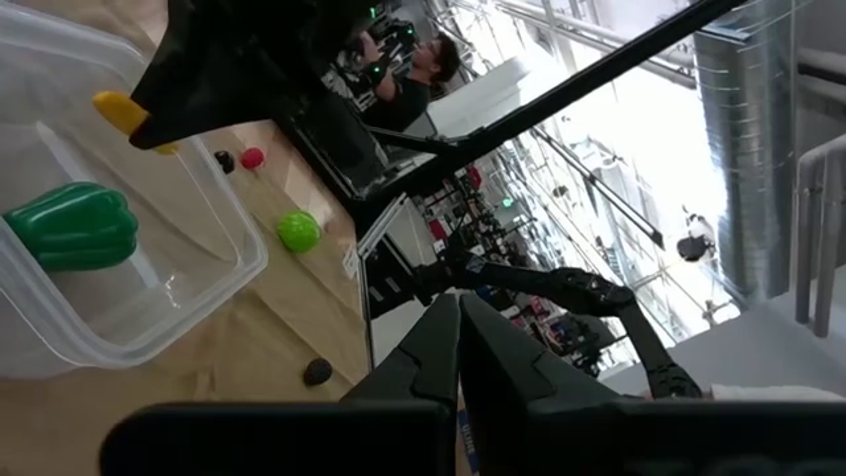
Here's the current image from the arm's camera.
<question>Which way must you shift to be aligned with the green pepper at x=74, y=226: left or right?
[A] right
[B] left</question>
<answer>[B]</answer>
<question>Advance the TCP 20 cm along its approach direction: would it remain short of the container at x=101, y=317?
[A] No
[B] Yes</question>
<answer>[A]</answer>
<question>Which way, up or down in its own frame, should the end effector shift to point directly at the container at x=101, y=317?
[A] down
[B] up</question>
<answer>[A]</answer>
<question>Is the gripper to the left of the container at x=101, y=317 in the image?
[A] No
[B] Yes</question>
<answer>[A]</answer>
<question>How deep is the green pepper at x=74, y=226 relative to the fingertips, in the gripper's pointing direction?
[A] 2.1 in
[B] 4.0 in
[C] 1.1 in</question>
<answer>[B]</answer>
